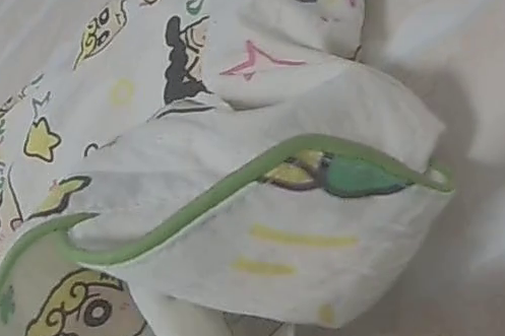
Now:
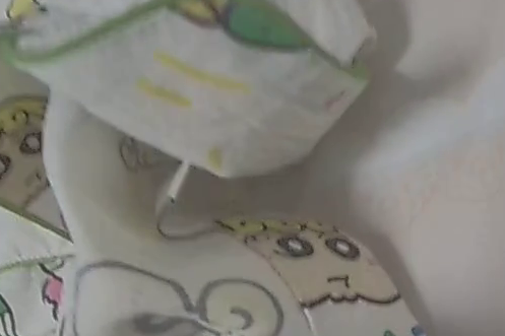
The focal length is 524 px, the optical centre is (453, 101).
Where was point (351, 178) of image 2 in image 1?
[451, 282]
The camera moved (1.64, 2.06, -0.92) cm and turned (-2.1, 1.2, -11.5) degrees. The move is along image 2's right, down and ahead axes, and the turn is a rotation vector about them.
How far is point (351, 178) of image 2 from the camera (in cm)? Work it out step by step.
In image 1: (451, 282)
Lens distortion: too large to triangulate
Depth by eye ≈ 15.3 cm
